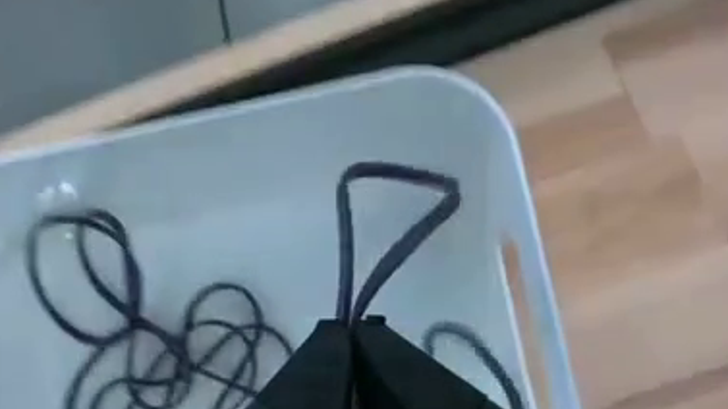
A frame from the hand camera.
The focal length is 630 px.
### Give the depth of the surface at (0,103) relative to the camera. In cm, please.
Roughly 112.5 cm.

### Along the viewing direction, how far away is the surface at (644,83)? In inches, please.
Approximately 9.6 in.

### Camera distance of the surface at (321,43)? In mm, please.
About 234 mm.

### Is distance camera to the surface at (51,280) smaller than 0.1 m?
Nope

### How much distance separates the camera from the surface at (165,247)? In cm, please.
About 22.7 cm from the camera.

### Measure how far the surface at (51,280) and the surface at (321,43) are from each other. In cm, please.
Around 13.1 cm, point to point.

